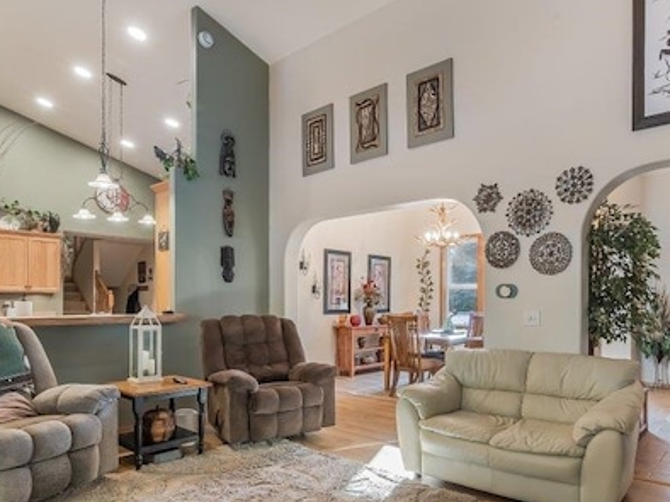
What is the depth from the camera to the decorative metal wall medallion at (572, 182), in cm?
369.3
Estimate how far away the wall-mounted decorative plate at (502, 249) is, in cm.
409.4
